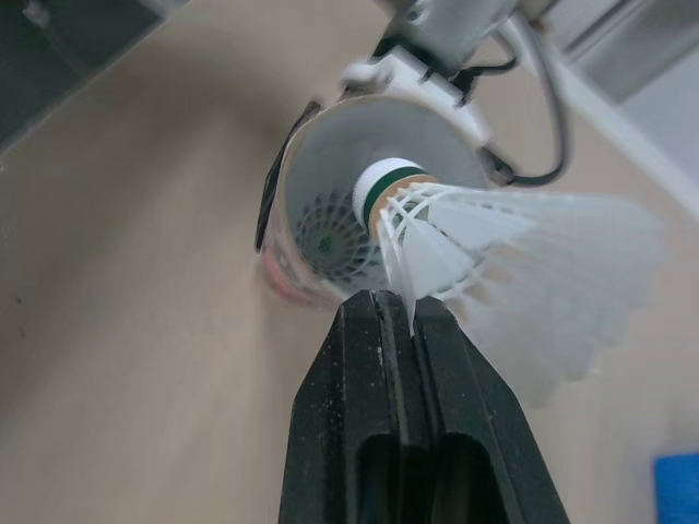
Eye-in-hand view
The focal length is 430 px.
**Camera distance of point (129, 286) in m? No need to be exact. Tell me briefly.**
0.21 meters.

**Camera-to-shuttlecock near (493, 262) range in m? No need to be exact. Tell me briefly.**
It's roughly 0.11 meters from the lens.

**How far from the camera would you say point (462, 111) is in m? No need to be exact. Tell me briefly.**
Close to 0.21 meters.

